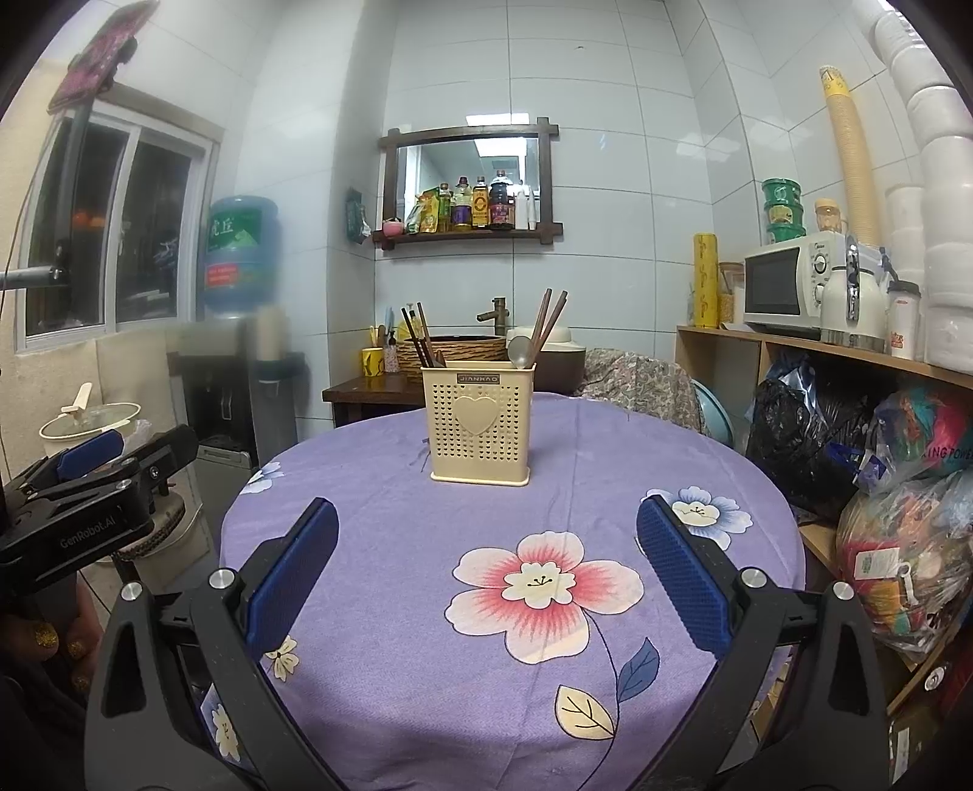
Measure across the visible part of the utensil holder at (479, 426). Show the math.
Real size ≈ 13.0 cm
Opposite edges: (427, 420), (529, 424)
Apparent size = √((529 − 427)² + (424 − 420)²) = 102 px
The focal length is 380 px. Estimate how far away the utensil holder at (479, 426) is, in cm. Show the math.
Depth = focal length × real size / apparent size = 380 × 13.0 / 102 = 48.4 cm
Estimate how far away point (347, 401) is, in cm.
113.0
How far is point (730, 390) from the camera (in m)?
1.24
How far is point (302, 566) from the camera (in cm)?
8.1
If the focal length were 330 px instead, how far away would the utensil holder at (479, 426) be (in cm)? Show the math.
Depth = focal length × real size / apparent size = 330 × 13.0 / 102 = 42.1 cm
